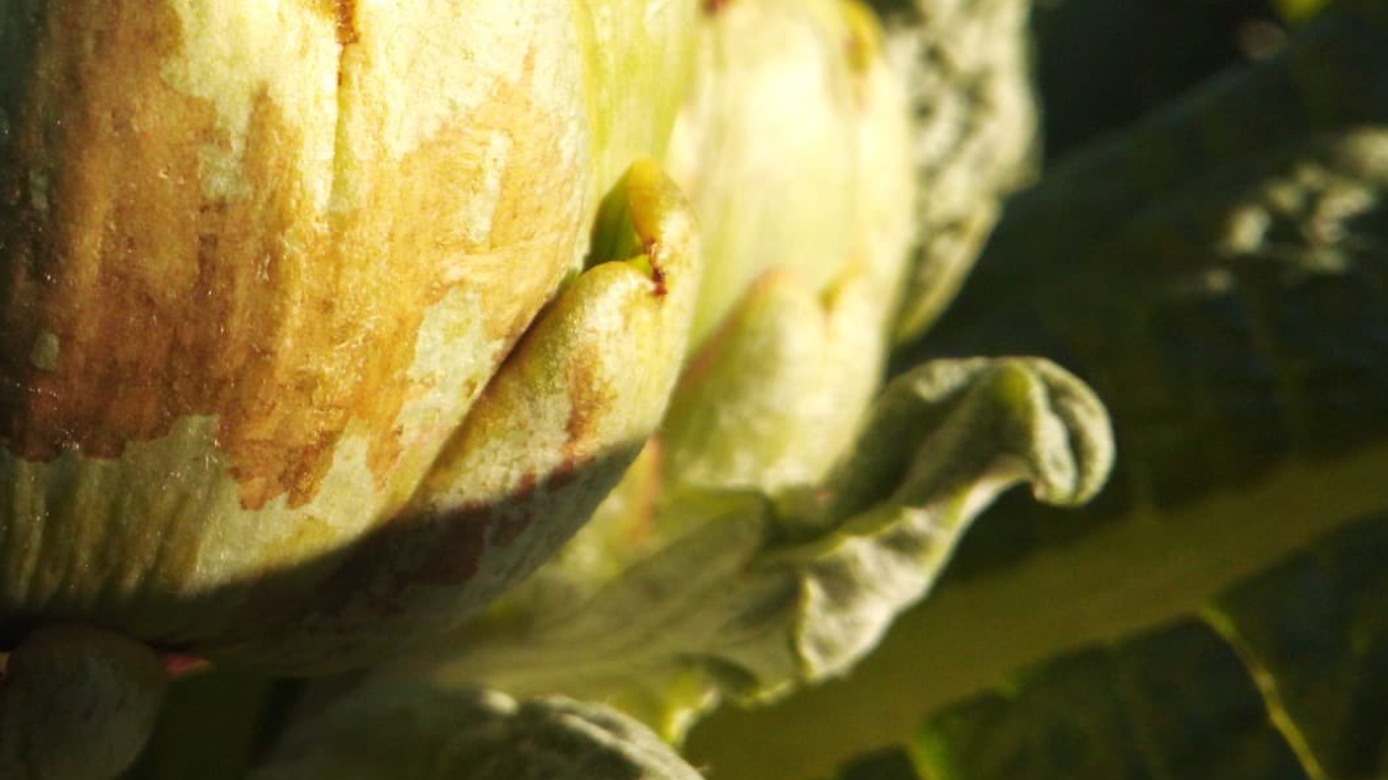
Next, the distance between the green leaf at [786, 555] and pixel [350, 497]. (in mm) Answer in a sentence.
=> The distance separating the green leaf at [786, 555] and pixel [350, 497] is roughly 43 millimeters.
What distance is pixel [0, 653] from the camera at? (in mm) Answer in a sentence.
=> The camera is separated from pixel [0, 653] by 243 millimeters.
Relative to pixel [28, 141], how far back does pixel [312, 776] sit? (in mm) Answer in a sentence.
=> Depth-wise, pixel [312, 776] exceeds pixel [28, 141] by 68 millimeters.
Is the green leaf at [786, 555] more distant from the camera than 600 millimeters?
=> no
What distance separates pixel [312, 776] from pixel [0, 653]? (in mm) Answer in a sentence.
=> The real-world distance between pixel [312, 776] and pixel [0, 653] is approximately 53 millimeters.
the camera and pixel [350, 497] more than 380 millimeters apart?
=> no
